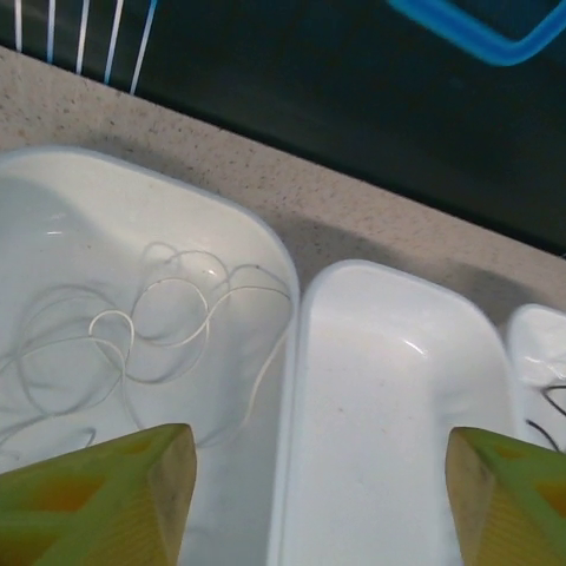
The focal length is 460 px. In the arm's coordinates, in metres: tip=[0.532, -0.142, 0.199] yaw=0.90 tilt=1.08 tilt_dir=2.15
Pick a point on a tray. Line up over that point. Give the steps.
Tray: at (7, 201)
Where the gripper would land: (139, 503)
Offset right in the picture ~ -0.095 m
Offset up in the picture ~ 0.126 m
Picture right, in the arm's axes = (cos(yaw), sin(yaw)) = (cos(0.90), sin(0.90)) = (0.622, 0.783)
Picture up, in the arm's axes = (-sin(yaw), cos(yaw)) = (-0.783, 0.622)
Move = offset right * picture right + offset up * picture up = -0.095 * (0.622, 0.783) + 0.126 * (-0.783, 0.622) = (-0.158, 0.004) m
Target = tip + move = (0.532, -0.142) + (-0.158, 0.004) = (0.374, -0.138) m
Length of the move = sqrt((-0.158)**2 + 0.004**2) = 0.158 m
Lined up before moving (within 0.02 m)? 0.158 >= 0.02, so no
